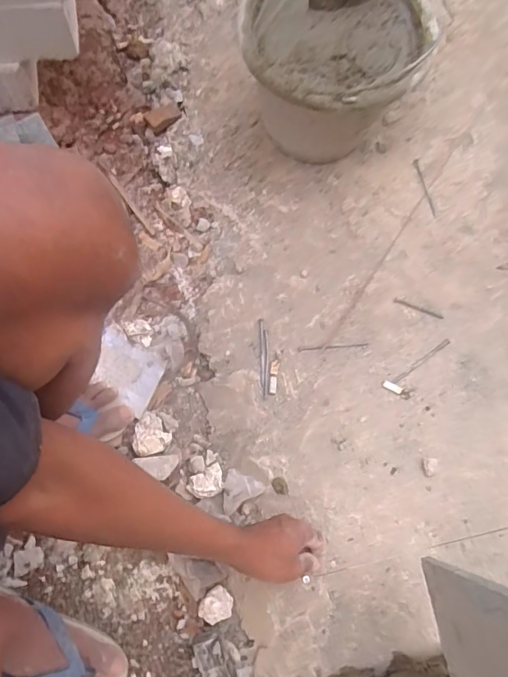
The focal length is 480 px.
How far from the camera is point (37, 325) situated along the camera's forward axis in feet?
0.84

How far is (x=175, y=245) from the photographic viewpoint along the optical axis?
75.3cm

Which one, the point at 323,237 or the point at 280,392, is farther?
the point at 323,237

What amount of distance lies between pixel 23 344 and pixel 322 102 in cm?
50.7

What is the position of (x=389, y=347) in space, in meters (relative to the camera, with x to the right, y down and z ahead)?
(0.194, 0.017, 0.697)

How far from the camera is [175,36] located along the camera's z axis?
85.7 centimetres

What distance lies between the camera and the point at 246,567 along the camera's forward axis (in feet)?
1.56

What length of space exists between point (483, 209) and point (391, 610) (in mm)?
598

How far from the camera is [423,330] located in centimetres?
70.6

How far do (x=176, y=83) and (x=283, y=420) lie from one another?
0.58 m

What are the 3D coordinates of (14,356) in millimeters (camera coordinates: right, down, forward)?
(-137, 11, 265)

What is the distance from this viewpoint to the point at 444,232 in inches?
29.96

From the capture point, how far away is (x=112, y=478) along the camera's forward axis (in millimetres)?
345

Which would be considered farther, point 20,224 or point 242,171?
point 242,171

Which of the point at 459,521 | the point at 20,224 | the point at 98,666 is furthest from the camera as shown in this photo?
the point at 459,521

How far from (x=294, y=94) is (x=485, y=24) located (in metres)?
0.50

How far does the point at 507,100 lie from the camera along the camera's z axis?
0.84 metres

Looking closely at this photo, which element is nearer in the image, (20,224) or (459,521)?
(20,224)

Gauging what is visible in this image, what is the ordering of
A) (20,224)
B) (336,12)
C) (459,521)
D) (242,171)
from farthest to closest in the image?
(242,171)
(336,12)
(459,521)
(20,224)

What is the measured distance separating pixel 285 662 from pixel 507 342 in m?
0.53

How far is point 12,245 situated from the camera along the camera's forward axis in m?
0.22

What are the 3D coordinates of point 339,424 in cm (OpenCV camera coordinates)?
(11.8, 12.1, 65.4)

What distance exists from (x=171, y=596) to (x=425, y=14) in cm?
83.6
